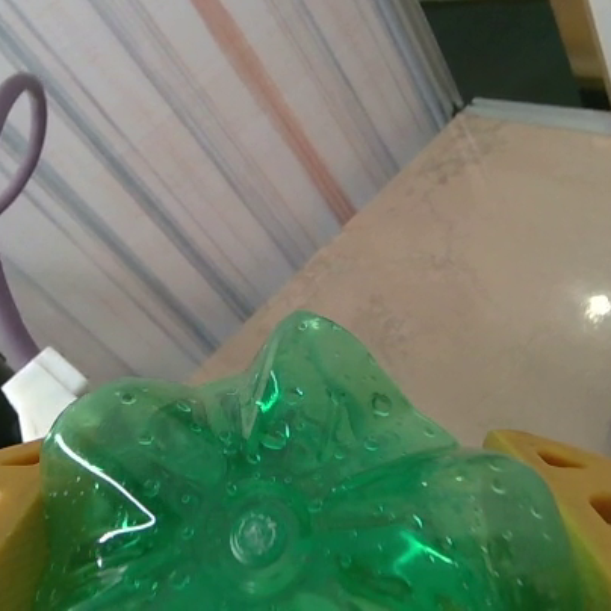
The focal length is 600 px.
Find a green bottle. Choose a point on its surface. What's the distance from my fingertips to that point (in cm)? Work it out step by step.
Where the fingertips would meet: at (294, 459), depth ≈ 9.4 cm
Green bottle: at (282, 445), depth ≈ 8.0 cm
Forward = object depth - fingertip depth = 8.0 - 9.4 = -1.4 cm
Right of the fingertips ≈ -0.2 cm
Down from the fingertips ≈ -0.7 cm
Total distance = sqrt(forward^2 + right^2 + down^2) = sqrt((-1.4)^2 + (-0.2)^2 + (-0.7)^2) = 1.6 cm
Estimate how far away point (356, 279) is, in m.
0.789
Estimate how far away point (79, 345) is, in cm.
81.1
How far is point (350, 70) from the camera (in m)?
0.895
